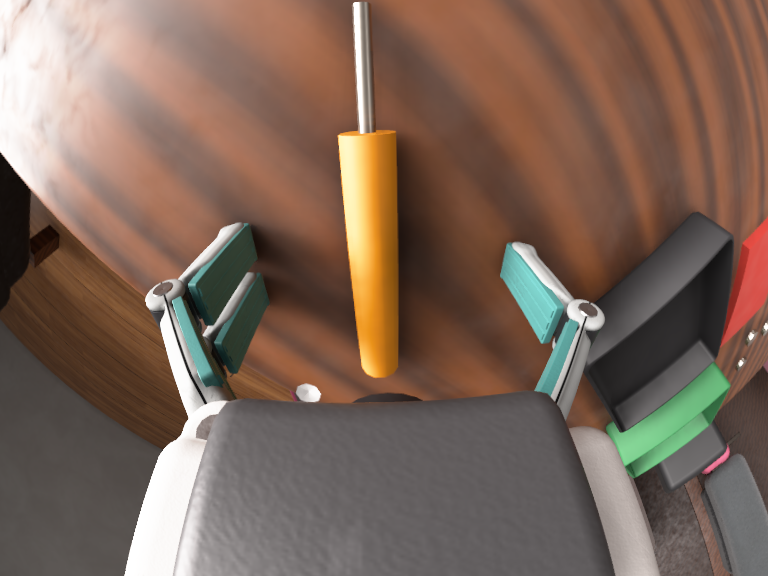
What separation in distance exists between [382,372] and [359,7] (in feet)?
0.512

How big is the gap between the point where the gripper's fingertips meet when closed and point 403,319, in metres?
0.037

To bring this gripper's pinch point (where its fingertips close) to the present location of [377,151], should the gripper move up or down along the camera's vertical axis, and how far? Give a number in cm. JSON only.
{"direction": "up", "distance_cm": 3.3}

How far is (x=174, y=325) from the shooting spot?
6.6 centimetres

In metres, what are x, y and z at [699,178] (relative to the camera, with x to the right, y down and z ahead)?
(0.192, -0.066, 0.101)

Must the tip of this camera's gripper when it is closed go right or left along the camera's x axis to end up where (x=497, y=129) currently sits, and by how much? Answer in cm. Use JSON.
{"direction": "right", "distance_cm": 4.5}

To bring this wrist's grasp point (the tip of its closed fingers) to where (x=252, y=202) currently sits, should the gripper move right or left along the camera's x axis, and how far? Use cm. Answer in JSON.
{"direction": "left", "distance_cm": 5.5}

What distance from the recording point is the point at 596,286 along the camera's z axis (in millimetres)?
146

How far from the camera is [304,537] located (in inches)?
0.55

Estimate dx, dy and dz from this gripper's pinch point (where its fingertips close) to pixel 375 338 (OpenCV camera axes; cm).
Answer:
(-0.3, 3.4, 0.3)

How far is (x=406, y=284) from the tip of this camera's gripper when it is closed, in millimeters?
18

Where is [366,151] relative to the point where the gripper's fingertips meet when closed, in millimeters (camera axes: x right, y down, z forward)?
(-5, -33, -44)

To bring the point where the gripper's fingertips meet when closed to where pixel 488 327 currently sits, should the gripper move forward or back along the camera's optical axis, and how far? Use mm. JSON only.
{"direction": "forward", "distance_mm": 28}

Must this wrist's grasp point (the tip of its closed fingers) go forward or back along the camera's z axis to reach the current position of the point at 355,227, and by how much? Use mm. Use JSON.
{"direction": "back", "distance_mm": 26}

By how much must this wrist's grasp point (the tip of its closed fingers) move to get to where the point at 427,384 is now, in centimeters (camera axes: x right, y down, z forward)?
(2.9, 7.4, 5.6)

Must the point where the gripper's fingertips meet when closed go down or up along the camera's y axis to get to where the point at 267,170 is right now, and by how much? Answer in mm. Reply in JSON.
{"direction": "up", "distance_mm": 37}

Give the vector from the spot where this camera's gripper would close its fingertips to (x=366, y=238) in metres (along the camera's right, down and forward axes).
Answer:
(-0.005, -0.007, -0.026)

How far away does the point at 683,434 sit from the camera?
26.7 cm

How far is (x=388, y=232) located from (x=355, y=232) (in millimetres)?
12

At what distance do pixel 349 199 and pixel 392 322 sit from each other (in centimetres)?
5.8
